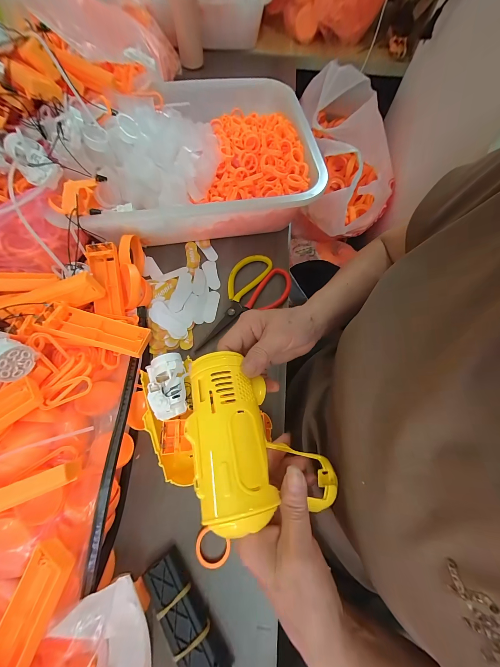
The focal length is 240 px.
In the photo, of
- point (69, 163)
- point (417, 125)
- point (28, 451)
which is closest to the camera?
point (28, 451)

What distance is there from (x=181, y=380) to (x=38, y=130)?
1.255ft

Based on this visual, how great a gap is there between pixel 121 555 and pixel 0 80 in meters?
0.547

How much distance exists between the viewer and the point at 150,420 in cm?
26.0

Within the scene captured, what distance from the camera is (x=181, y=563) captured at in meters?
0.238

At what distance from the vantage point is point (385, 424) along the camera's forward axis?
0.170 meters

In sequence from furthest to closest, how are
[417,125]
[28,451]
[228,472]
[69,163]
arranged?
[417,125], [69,163], [28,451], [228,472]

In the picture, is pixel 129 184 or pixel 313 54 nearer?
pixel 129 184

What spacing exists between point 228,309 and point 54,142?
1.041 feet

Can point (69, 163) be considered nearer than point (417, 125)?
Yes

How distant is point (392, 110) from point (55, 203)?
85.0 cm

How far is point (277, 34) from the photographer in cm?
60.4

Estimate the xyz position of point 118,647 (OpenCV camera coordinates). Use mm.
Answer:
(-115, 274, 210)

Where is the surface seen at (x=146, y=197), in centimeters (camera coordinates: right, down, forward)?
(-15.0, -19.6, 34.4)

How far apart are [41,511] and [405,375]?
322 millimetres

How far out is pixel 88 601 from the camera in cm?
20.0

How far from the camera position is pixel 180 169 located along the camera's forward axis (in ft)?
1.109

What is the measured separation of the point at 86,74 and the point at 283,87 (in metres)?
0.304

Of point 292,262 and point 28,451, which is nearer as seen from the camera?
point 28,451

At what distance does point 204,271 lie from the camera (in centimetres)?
37.1

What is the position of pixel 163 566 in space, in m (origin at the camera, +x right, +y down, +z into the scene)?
(-0.082, 0.219, 0.226)

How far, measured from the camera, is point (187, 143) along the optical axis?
0.350 metres

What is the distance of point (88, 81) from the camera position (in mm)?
360
